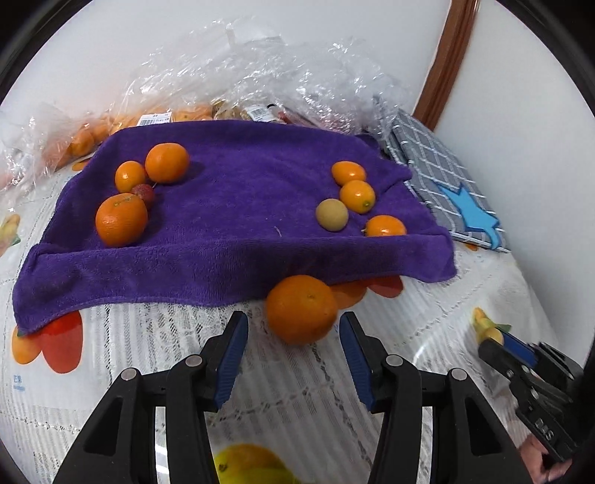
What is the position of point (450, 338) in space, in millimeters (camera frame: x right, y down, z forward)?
(132, 68, 152)

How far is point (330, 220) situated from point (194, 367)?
0.146 meters

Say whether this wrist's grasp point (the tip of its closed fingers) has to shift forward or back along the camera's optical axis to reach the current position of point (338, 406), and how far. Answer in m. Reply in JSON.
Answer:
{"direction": "back", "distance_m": 0.022}

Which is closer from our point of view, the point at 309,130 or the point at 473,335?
the point at 473,335

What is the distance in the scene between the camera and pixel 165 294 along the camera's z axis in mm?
118

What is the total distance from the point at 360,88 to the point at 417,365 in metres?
0.363

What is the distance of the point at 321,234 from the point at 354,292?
0.054 meters

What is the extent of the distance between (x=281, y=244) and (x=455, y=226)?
23.7cm

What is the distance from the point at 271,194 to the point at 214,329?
132mm

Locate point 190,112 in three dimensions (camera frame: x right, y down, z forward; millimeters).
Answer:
(-145, -202, 248)

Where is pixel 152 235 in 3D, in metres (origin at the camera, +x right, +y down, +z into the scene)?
(-0.106, -0.017, 0.147)

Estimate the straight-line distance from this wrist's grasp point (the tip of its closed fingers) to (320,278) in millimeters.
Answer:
32

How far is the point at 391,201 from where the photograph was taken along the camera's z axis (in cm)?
22.2

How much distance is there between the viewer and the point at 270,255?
0.122 m

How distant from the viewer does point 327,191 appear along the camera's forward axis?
22.7cm

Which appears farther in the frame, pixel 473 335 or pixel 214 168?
pixel 214 168

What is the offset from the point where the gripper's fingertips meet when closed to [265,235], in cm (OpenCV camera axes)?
(-2.1, -5.2, 4.1)

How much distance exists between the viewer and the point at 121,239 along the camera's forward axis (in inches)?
4.82

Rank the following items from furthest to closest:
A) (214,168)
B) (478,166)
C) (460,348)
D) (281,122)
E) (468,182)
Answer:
(478,166)
(468,182)
(281,122)
(214,168)
(460,348)

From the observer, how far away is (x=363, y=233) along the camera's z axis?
0.194 meters

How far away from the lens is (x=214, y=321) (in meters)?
0.127

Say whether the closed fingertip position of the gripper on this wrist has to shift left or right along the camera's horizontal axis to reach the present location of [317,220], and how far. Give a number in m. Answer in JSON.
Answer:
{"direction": "right", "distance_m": 0.020}

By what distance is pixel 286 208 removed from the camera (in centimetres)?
19.7

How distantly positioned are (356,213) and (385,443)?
0.191 m

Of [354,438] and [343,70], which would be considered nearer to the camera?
[354,438]

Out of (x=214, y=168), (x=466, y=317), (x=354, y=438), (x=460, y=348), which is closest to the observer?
(x=354, y=438)

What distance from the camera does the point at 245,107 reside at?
27.1cm
